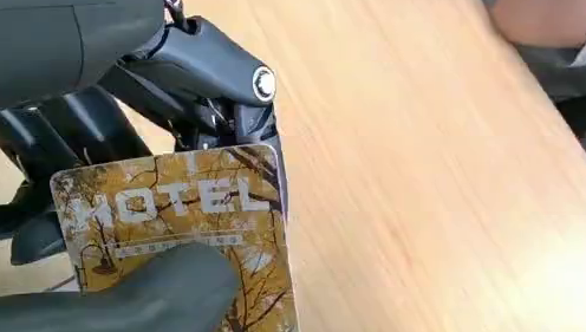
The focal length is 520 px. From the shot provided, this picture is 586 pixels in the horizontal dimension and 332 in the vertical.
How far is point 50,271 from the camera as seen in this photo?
211 millimetres

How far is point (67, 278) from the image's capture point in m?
0.214

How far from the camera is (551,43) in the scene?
465mm

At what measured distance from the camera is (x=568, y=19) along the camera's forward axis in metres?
0.443
